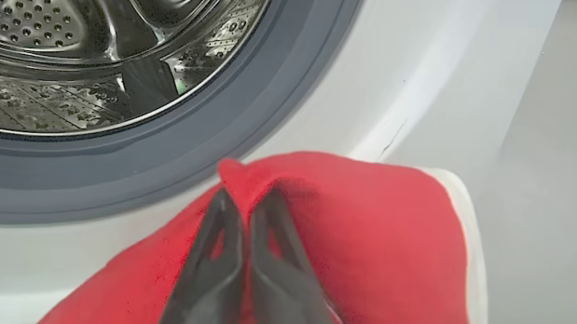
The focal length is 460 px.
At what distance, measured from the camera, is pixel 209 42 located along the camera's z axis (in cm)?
61.0

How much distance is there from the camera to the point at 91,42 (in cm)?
61.2

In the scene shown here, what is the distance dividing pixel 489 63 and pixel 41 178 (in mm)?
304

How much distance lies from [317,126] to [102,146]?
0.512 feet

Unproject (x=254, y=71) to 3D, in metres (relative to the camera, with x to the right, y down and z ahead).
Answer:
(-0.023, -0.061, 0.312)

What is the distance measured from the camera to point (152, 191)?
30.4 centimetres

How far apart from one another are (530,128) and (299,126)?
29.05 inches

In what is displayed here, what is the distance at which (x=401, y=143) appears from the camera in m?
0.331

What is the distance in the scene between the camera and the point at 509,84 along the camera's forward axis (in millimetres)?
337

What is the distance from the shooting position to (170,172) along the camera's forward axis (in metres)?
0.301

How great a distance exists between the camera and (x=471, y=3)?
28.8 centimetres

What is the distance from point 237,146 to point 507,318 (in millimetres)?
474

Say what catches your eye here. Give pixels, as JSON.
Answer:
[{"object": "red cloth", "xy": [390, 268]}]

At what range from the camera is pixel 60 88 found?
578mm

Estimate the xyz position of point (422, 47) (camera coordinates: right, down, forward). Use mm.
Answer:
(88, -75, 310)

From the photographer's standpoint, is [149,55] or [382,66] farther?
[149,55]

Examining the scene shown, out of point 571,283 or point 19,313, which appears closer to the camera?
point 19,313
